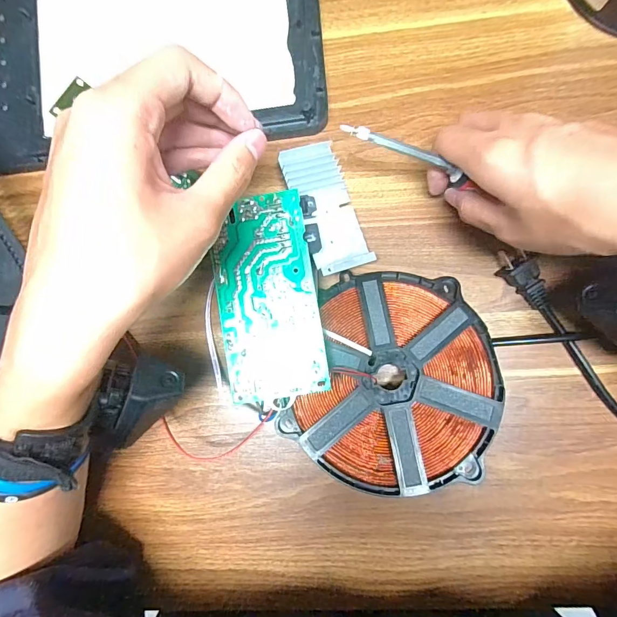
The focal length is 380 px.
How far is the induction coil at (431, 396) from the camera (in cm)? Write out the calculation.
Edge pixels: (279, 416), (502, 414)
True size: about 16.8 cm
Apparent size = sqrt((502 - 279)^2 + (416 - 414)^2) = 223 px
Distance from the camera = focal length * true size / apparent size = 380 * 16.8 / 223 = 28.6 cm
